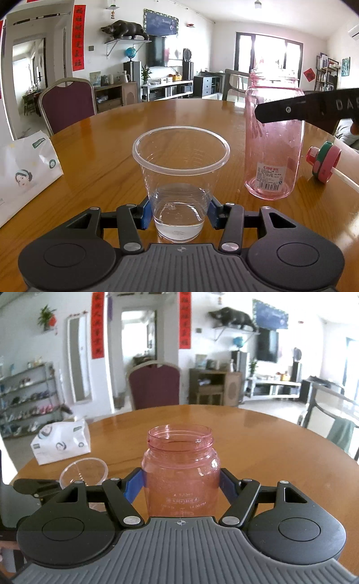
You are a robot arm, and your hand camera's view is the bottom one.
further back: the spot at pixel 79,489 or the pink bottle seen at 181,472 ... the pink bottle seen at 181,472
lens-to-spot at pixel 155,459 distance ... 108 mm
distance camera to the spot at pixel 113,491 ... 80 mm
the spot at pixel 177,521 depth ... 61 mm
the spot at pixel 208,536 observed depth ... 53 mm
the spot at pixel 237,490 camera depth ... 94 mm
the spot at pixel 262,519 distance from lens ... 58 mm
